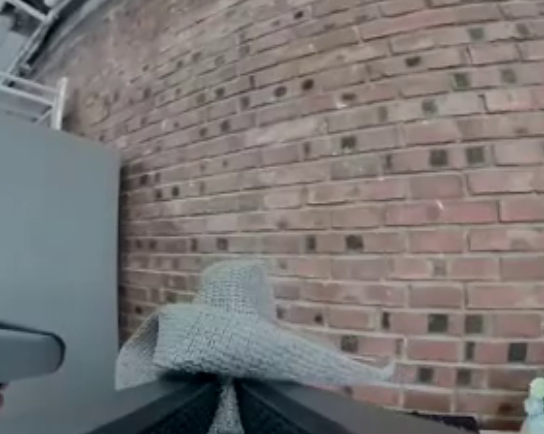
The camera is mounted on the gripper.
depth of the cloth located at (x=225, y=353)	0.10 m
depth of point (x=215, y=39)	0.89 m
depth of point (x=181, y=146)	0.91 m
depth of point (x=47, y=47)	1.54 m
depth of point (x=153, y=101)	0.99 m
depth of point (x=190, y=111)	0.91 m
